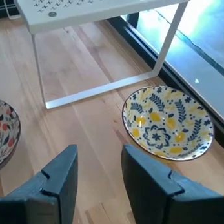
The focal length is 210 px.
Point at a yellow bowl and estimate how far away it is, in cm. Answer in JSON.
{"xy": [168, 122], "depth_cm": 32.3}
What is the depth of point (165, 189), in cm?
6.2
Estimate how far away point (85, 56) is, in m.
0.437
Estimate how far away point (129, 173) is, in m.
0.091
